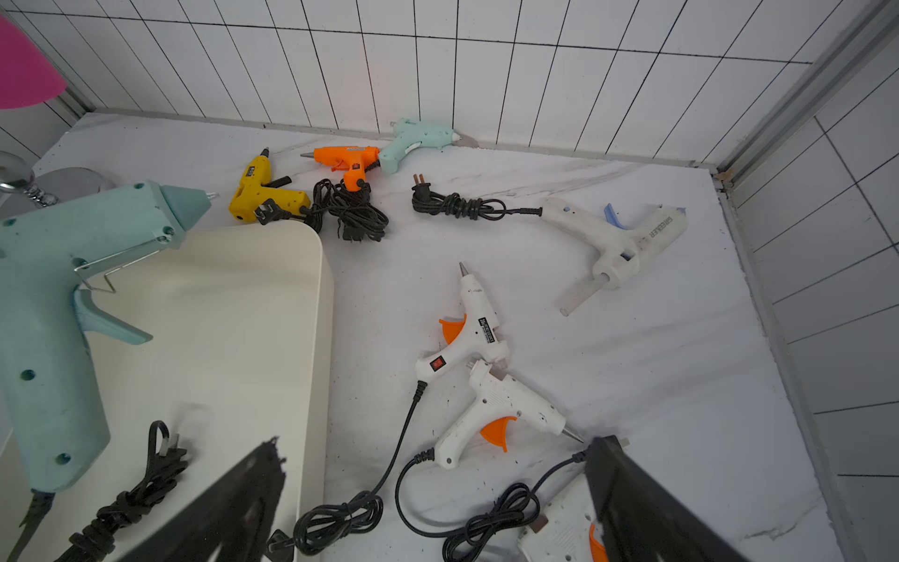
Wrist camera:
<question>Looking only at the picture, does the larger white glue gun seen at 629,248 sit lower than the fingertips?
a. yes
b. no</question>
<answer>b</answer>
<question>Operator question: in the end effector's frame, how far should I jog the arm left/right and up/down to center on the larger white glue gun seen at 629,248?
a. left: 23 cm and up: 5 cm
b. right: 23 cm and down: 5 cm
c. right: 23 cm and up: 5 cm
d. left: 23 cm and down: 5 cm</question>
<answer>b</answer>
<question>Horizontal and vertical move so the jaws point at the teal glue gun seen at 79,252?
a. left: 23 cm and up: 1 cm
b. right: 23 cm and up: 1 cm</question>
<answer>a</answer>
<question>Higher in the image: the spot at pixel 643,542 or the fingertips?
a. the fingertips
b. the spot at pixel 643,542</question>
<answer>a</answer>
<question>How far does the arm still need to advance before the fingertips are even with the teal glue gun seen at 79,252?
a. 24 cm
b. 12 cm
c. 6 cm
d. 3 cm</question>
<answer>b</answer>
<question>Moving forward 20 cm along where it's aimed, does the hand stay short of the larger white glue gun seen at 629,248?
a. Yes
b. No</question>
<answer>a</answer>
